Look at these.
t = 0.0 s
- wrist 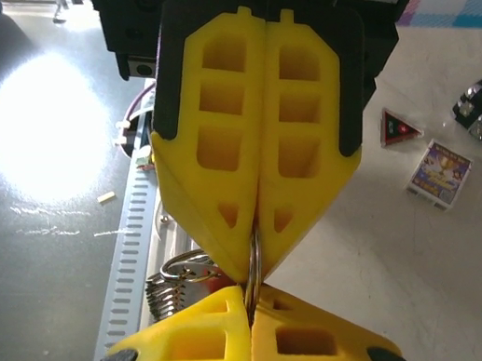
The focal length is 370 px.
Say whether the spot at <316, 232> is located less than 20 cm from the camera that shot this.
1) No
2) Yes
1) No
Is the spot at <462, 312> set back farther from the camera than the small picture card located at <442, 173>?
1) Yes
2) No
2) No
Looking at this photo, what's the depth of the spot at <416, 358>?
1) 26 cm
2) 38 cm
2) 38 cm
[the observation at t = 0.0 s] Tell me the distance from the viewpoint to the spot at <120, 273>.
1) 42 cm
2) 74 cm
1) 42 cm
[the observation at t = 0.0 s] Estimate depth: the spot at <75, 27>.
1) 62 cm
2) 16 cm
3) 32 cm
1) 62 cm
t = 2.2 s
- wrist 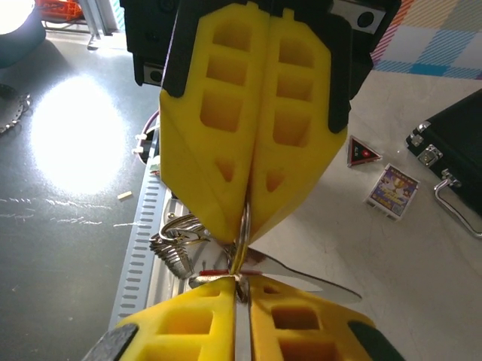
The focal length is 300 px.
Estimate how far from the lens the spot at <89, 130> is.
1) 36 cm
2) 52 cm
2) 52 cm
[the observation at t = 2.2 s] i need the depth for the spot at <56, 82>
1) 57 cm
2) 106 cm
1) 57 cm
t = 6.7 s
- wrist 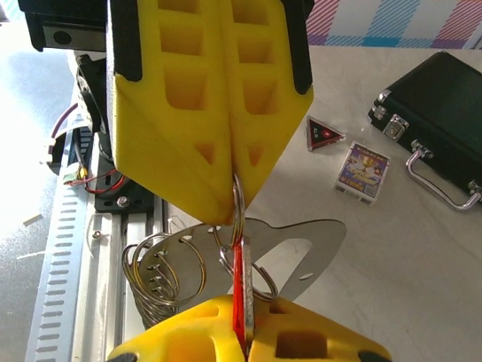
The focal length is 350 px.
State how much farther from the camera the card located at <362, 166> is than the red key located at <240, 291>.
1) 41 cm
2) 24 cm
1) 41 cm
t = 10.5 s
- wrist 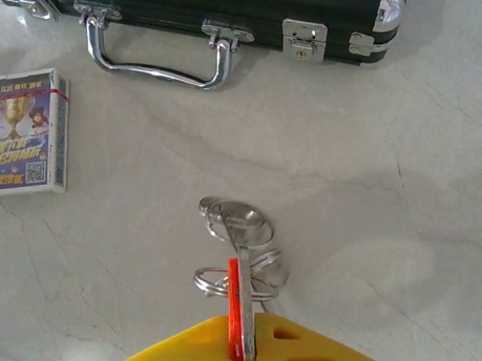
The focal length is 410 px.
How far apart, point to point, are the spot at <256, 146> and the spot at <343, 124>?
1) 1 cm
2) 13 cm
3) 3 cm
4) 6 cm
4) 6 cm
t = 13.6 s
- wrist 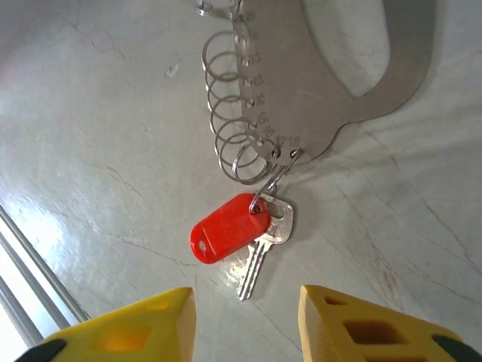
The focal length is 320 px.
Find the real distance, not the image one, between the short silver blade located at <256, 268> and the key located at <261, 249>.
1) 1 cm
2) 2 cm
1) 1 cm
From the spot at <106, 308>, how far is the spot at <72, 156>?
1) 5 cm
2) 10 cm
2) 10 cm
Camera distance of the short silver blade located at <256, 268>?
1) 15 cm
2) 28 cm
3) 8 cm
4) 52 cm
1) 15 cm
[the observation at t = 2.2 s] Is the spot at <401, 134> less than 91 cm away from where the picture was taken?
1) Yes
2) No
1) Yes
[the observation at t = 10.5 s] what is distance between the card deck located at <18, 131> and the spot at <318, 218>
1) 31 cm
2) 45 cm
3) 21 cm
3) 21 cm
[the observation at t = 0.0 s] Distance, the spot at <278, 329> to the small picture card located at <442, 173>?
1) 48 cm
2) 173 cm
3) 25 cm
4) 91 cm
1) 48 cm
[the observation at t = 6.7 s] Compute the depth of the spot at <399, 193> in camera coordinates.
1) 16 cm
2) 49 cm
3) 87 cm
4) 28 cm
2) 49 cm
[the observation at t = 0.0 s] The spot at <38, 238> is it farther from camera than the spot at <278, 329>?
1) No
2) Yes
2) Yes
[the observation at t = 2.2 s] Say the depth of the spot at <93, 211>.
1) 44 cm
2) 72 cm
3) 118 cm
1) 44 cm
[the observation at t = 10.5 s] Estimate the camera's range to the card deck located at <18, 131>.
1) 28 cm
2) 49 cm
1) 28 cm
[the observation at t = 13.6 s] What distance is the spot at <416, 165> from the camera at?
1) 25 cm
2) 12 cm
2) 12 cm
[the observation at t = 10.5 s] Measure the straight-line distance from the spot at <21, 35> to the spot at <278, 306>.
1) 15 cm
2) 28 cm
2) 28 cm
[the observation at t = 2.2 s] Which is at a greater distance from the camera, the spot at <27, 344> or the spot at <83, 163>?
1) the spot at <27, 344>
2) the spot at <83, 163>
2) the spot at <83, 163>
